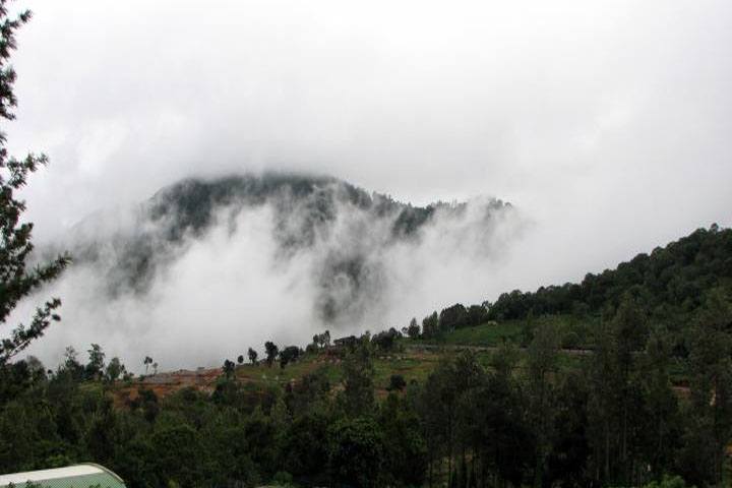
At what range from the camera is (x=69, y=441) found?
55.3 meters

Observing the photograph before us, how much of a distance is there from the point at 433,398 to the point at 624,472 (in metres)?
15.2

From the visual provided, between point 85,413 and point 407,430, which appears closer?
point 407,430

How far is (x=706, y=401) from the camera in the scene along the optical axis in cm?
3341

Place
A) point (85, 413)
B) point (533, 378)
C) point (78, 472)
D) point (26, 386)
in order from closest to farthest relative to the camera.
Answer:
point (26, 386), point (78, 472), point (533, 378), point (85, 413)

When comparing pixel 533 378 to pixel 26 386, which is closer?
pixel 26 386

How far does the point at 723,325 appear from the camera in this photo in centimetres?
3447

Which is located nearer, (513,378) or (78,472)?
(78,472)

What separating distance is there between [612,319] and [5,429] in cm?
3984

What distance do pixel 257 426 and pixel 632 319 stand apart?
108 feet

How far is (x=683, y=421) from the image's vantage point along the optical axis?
38.1m

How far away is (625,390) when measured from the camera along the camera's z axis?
37031mm

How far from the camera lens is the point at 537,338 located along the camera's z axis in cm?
3978

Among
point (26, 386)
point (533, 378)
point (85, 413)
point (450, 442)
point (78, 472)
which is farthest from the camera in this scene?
point (85, 413)

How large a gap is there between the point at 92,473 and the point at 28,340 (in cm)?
2454

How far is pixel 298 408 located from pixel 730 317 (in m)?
54.2

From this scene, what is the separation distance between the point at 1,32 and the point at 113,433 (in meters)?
46.0

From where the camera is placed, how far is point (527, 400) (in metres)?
40.2

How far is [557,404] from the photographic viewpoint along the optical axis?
43562 mm

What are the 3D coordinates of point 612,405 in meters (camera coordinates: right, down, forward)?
(14.61, 9.55, 37.16)

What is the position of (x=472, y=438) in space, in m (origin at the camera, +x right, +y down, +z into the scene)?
(7.02, 12.86, 41.41)

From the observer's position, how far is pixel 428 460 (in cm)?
5306

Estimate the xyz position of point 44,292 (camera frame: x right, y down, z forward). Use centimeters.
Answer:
(-717, 108, 1398)
